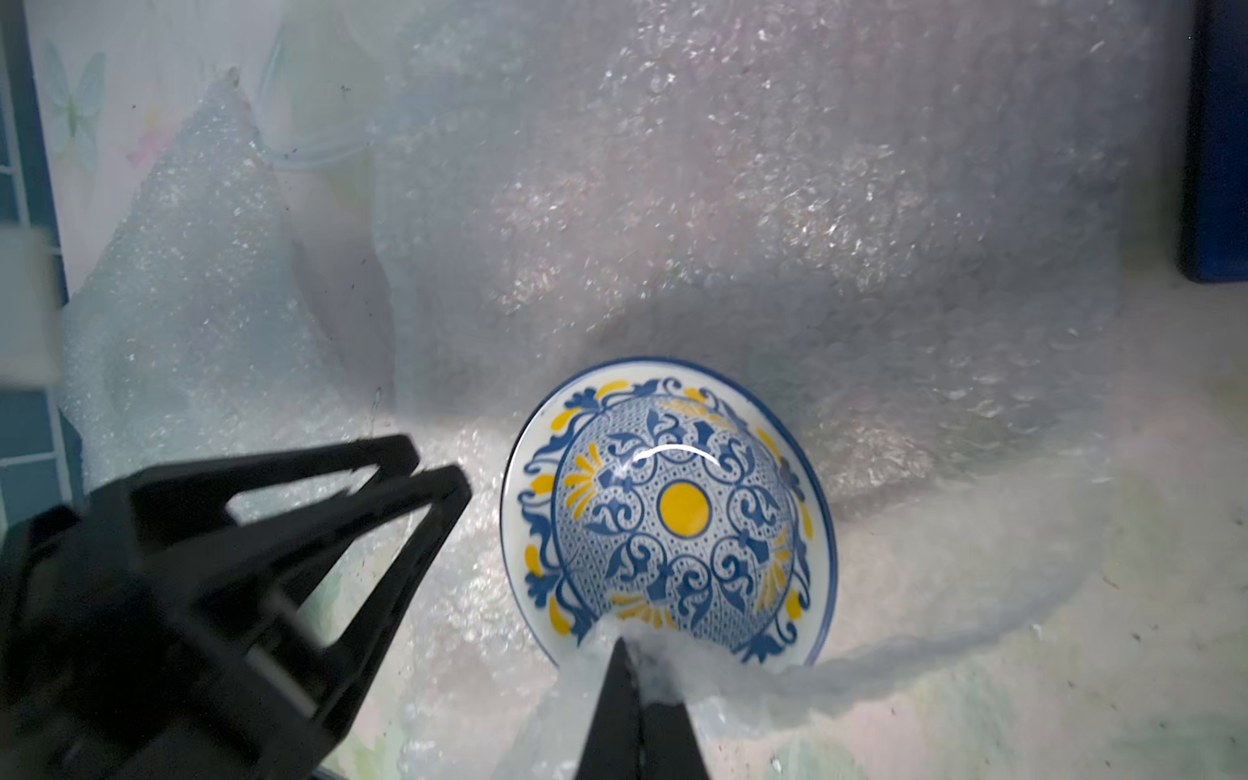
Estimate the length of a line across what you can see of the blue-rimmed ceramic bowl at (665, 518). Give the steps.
Real size ≈ 9.2 cm
Edge pixels: (666, 629), (672, 360)
Size in the image = √((672 - 666)² + (629 - 360)²) = 269 px
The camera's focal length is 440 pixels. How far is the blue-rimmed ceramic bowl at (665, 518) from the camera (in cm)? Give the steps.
Distance = focal length × real size / size in the image = 440 × 9.2 / 269 = 15.0 cm
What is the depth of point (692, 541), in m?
0.162
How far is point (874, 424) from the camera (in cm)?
17.2
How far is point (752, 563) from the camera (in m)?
0.152
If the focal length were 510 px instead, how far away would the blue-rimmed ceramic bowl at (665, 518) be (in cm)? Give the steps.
Distance = focal length × real size / size in the image = 510 × 9.2 / 269 = 17.4 cm
